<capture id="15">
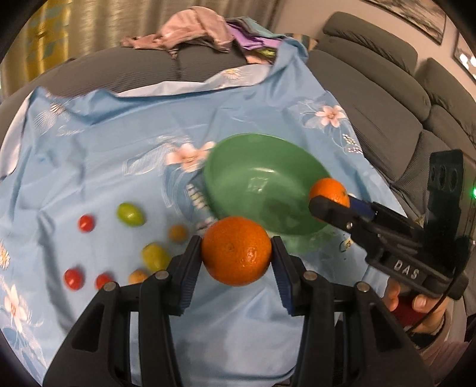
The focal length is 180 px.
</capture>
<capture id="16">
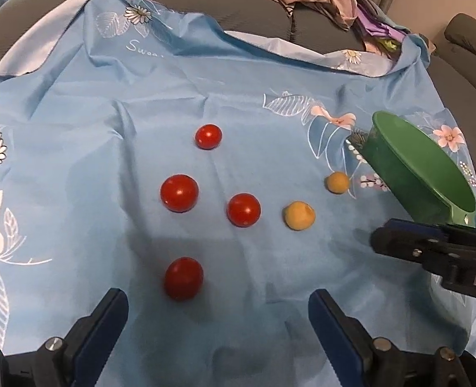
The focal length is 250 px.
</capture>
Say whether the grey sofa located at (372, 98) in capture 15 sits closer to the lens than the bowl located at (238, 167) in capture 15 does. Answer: nope
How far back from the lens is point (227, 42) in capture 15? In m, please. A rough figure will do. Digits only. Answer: 0.46
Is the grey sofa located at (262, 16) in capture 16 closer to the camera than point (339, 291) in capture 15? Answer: nope
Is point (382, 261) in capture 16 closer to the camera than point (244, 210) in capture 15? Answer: yep
